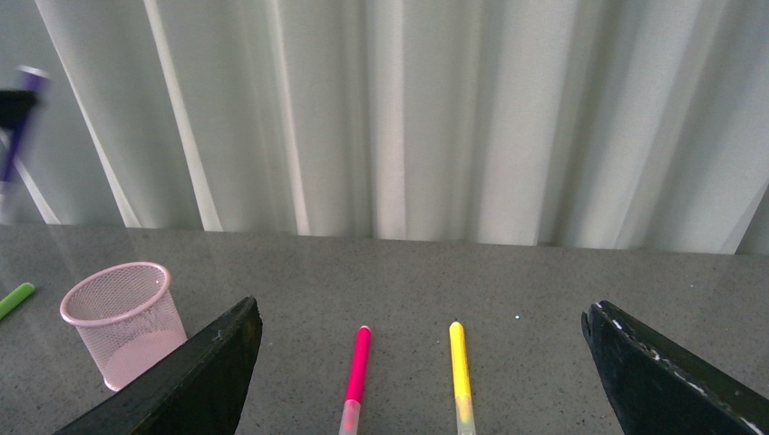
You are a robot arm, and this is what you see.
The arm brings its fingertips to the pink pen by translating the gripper 4 centimetres left, 27 centimetres down and 13 centimetres forward.
